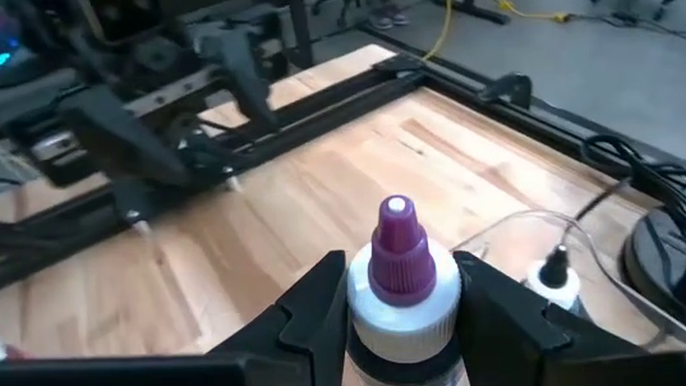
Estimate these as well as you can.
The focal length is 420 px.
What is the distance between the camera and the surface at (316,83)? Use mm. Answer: 657 millimeters
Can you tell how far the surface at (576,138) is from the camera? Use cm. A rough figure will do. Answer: 44 centimeters
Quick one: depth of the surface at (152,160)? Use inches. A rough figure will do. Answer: 10 inches
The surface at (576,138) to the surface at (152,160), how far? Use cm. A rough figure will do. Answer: 41 centimeters
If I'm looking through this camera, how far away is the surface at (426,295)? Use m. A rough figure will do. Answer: 0.09 meters
